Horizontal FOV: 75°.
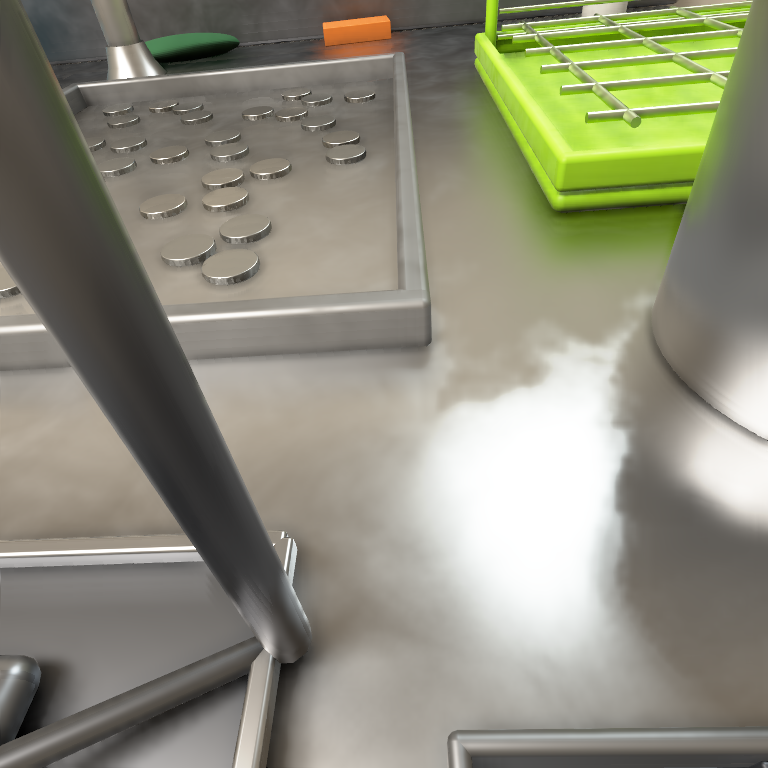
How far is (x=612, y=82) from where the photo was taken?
439mm

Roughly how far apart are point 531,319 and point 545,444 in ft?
0.316

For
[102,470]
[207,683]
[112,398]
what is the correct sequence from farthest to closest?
[102,470] > [207,683] > [112,398]

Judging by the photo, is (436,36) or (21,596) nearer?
(21,596)

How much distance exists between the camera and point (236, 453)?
0.794ft

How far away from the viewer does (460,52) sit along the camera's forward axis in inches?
33.16

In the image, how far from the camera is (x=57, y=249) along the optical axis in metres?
0.062

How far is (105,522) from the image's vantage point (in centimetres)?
21.9

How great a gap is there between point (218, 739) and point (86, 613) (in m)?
0.071

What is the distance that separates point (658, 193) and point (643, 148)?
0.037m

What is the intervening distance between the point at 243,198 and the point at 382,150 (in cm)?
16.7

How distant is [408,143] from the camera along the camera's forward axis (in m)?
0.451

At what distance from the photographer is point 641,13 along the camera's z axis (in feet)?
2.172

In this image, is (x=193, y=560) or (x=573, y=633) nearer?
(x=573, y=633)

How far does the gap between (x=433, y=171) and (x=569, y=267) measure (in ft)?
0.665

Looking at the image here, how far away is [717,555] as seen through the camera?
0.612 ft

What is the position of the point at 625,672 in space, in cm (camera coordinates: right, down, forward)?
(7.8, 9.3, 16.1)

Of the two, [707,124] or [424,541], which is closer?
[424,541]

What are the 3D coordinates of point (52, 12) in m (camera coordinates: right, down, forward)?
(-0.668, -0.749, 1.010)

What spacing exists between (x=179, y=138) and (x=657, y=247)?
56.1cm

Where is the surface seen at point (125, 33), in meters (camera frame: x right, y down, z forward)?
(-0.413, -0.560, 0.801)

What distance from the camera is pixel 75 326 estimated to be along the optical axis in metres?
0.069

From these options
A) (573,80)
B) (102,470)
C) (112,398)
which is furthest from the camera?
(573,80)
